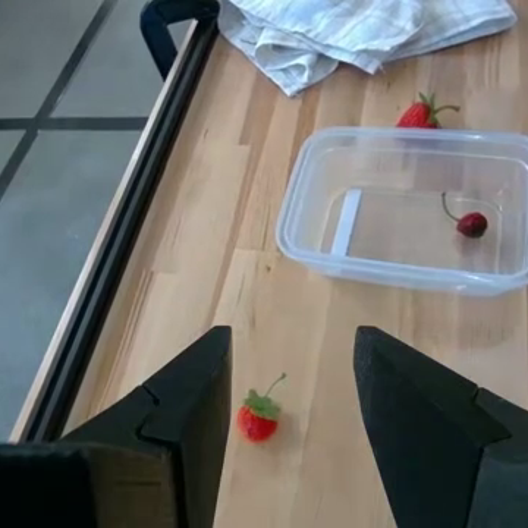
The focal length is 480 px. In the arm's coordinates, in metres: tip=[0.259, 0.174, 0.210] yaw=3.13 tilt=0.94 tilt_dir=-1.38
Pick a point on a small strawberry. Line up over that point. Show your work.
Small strawberry: at (260, 411)
Spot straight below the gripper: (370, 485)
Gap right in the picture ≈ -0.067 m
Gap up in the picture ≈ 0.047 m
Picture right, in the arm's axes = (cos(yaw), sin(yaw)) = (cos(3.13), sin(3.13)) = (-1.000, 0.012)
Picture up, in the arm's axes = (-sin(yaw), cos(yaw)) = (-0.012, -1.000)
Move = gap right × picture right + gap up × picture up = -0.067 × (-1.000, 0.012) + 0.047 × (-0.012, -1.000) = (0.066, -0.048) m
New position = tip + move = (0.259, 0.174) + (0.066, -0.048) = (0.325, 0.126) m
Distance to move = √(0.066² + (-0.048)²) = 0.082 m
Already lined up (within 0.02 m)? 0.082 ≥ 0.02, so no
